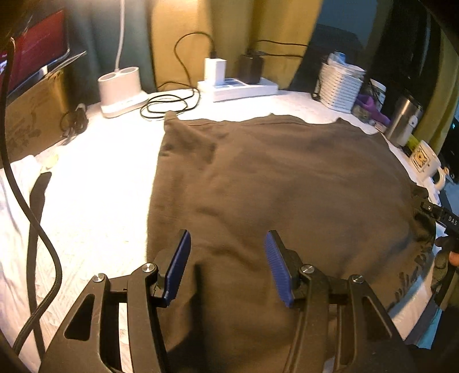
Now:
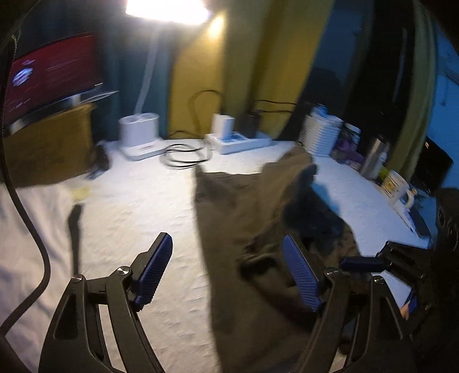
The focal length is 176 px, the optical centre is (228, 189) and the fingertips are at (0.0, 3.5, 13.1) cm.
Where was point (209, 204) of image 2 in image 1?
[178, 158]
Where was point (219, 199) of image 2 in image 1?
[191, 152]
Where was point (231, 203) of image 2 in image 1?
[207, 156]
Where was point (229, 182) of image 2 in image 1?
[207, 130]
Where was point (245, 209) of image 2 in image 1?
[223, 164]
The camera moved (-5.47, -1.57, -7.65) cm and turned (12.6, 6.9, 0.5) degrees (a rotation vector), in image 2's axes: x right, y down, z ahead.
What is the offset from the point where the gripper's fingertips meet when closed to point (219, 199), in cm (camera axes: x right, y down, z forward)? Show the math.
Match in image 1: (191, 152)
Lens distortion: small
Corrected for the turn = (191, 152) rotated by (-12.6, -6.9, -0.5) degrees = (169, 191)
Parallax in x = 169 - 219 = -50 px
Pixels from centre = 169 - 228 = -59 px
Depth = (focal length * move right - pixels from centre * move ahead) / parallax = (176 * (-5.47) - (-59) * (-7.65)) / (-50) = (-962.72 - 451.35) / (-50) = -1414.07 / (-50) = 28.3 cm
Right of the camera: about -1.6 cm
Down from the camera: about 1.7 cm
Offset = (right, down, depth) - fingertips = (-1.6, 1.7, 28.3) - (0.0, 3.5, 13.1) = (-1.6, -1.8, 15.2) cm
Between the fingers? no
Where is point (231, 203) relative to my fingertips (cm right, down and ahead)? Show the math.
Match in image 1: (207, 156)
Lens distortion: small
Corrected for the turn = (207, 156) rotated by (-12.6, -6.9, -0.5) degrees = (185, 195)
Parallax in x = 185 - 231 = -46 px
Pixels from centre = 185 - 228 = -43 px
Depth = (focal length * move right - pixels from centre * move ahead) / parallax = (176 * (-5.47) - (-43) * (-7.65)) / (-46) = (-962.72 - 328.95) / (-46) = -1291.67 / (-46) = 28.1 cm
Right of the camera = (x - centre x) * depth / focal length = (231 - 228) * 28.1 / 176 = 0.5 cm
Down from the camera = (y - centre y) * depth / focal length = (203 - 189) * 28.1 / 176 = 2.2 cm
Offset = (right, down, depth) - fingertips = (0.5, 2.2, 28.1) - (0.0, 3.5, 13.1) = (0.5, -1.3, 15.0) cm
Between the fingers? no
